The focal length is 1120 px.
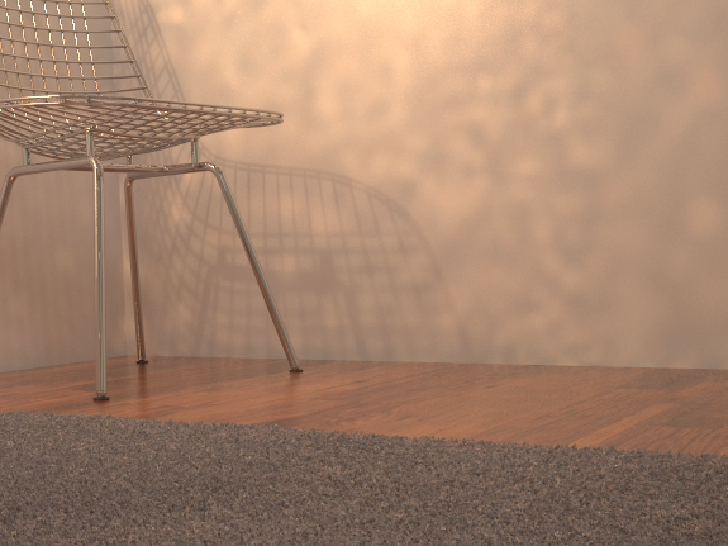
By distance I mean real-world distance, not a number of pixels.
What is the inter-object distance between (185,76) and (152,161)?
0.20m

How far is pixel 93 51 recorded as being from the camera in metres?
2.46

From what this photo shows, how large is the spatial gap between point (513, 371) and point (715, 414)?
22.8 inches

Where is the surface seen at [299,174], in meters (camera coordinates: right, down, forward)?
(-0.13, -0.20, 2.29)

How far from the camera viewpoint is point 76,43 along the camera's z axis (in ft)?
7.30

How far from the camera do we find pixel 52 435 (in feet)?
3.96

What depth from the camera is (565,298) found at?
2.03 metres

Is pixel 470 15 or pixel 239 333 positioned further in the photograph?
pixel 239 333

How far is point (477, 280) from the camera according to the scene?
211 centimetres

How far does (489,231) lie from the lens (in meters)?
2.09

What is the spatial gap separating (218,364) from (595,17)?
95cm

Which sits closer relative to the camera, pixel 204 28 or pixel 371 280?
pixel 371 280

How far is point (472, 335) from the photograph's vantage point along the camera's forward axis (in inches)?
83.2

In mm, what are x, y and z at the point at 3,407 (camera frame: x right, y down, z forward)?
(-545, 201, 1639)

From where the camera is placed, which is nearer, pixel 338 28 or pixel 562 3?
pixel 562 3

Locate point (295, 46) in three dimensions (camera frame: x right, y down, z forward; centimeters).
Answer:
(-14, -45, 229)

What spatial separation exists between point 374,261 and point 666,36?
659mm

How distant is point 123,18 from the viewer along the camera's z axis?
8.20 ft

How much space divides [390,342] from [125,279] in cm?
69

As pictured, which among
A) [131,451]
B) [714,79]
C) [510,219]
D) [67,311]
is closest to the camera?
[131,451]

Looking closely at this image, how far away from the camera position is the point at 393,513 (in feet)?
2.64

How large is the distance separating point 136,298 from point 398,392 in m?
0.78

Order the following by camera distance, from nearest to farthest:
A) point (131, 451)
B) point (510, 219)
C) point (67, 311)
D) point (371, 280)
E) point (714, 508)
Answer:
point (714, 508), point (131, 451), point (510, 219), point (371, 280), point (67, 311)
